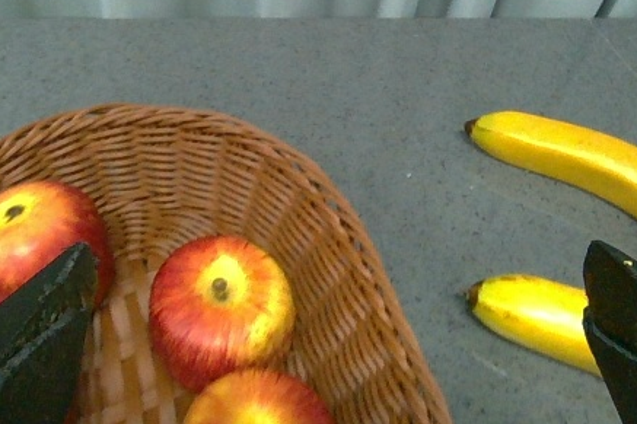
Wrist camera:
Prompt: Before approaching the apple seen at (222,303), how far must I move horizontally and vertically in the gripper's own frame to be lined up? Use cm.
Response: Left by 3.3 cm / down by 12.4 cm

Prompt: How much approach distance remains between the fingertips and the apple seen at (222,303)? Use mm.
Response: 105 mm

